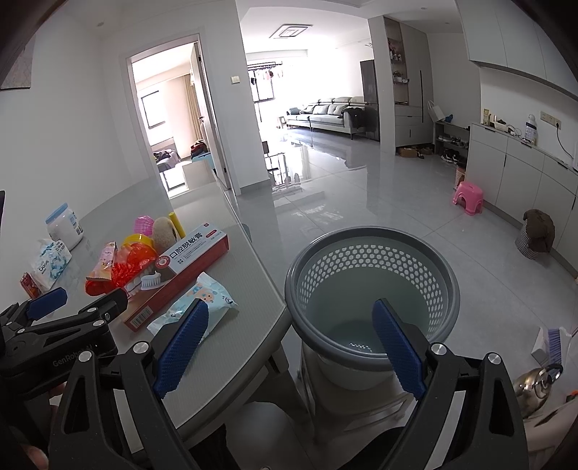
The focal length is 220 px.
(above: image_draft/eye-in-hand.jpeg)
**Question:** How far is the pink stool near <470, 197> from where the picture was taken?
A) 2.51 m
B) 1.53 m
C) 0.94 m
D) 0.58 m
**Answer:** B

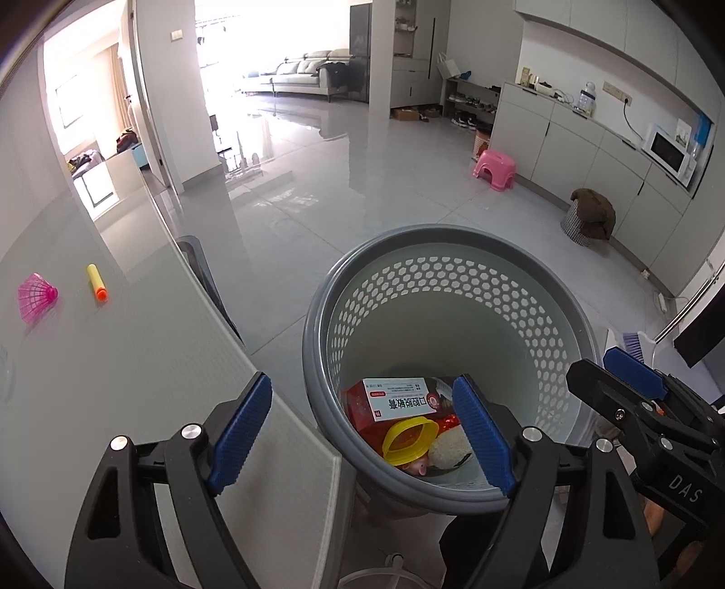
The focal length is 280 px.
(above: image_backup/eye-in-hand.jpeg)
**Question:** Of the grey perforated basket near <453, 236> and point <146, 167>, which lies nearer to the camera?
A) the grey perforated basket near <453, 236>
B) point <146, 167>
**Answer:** A

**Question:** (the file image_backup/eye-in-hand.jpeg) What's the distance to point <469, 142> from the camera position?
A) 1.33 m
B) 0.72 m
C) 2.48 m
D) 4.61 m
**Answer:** C

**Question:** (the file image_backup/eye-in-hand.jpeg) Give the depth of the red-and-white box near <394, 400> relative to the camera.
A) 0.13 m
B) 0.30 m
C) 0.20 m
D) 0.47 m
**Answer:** B

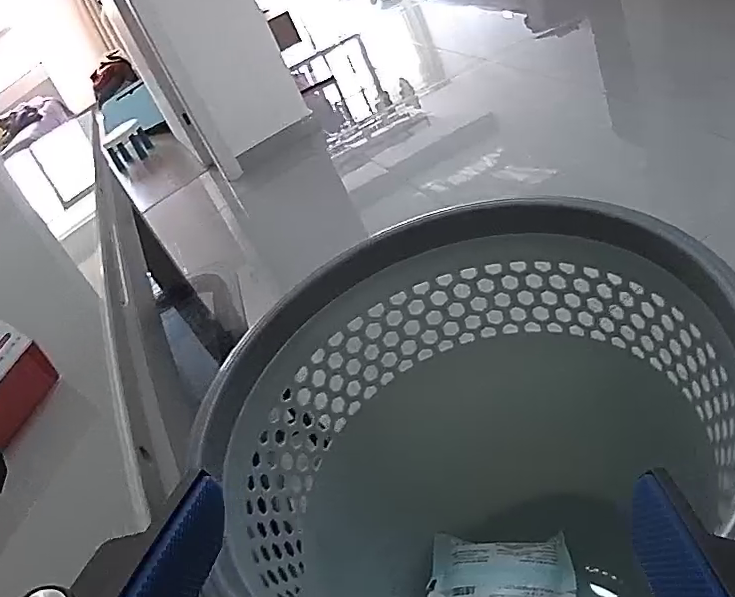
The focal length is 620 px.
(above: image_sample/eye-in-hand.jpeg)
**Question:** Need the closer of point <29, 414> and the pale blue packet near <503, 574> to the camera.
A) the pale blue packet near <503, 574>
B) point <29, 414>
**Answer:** B

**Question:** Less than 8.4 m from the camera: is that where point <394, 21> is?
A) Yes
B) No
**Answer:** A

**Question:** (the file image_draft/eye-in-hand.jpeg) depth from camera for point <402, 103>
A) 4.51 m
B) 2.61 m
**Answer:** B

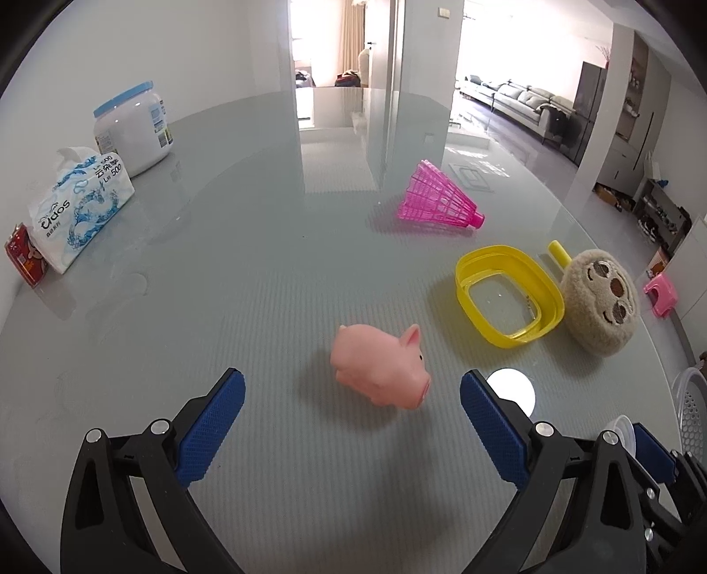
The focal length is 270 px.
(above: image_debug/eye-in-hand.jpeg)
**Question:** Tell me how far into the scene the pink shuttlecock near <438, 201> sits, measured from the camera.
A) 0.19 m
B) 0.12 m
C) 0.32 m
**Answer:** A

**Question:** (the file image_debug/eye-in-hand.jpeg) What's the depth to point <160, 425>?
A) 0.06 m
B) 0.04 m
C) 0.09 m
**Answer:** A

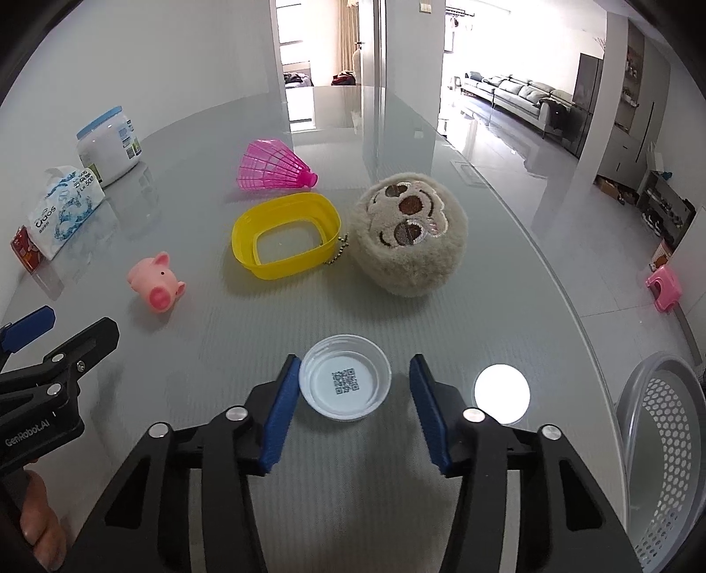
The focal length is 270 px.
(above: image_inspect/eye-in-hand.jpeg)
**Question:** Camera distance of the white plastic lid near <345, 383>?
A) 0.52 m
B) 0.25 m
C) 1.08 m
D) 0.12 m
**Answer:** D

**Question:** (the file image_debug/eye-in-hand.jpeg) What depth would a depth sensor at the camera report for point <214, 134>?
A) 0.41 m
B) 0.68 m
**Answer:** A

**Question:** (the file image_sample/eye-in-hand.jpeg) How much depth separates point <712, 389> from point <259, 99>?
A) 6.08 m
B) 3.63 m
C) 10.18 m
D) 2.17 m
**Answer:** D

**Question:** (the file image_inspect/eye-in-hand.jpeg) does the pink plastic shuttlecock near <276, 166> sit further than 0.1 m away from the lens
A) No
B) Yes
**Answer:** B

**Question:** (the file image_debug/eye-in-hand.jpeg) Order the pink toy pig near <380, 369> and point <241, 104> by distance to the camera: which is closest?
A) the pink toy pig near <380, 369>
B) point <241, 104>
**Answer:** A

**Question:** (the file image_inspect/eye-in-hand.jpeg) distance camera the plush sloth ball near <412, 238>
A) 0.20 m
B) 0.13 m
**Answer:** B

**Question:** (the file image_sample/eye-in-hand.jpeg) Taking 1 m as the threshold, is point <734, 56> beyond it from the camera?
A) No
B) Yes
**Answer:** B

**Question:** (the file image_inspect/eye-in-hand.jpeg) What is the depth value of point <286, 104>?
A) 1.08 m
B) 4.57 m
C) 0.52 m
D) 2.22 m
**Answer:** C

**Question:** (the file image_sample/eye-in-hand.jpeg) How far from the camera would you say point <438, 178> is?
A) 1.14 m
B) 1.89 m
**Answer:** B

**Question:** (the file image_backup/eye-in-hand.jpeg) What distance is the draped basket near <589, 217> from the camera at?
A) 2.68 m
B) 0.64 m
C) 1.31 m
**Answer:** C

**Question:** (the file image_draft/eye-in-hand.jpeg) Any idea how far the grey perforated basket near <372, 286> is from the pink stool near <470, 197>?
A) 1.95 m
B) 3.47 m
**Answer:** A

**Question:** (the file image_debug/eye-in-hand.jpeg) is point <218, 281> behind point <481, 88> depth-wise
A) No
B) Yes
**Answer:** A

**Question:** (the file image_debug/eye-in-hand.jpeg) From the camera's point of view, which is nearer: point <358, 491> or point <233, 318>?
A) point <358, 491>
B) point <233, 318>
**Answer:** A

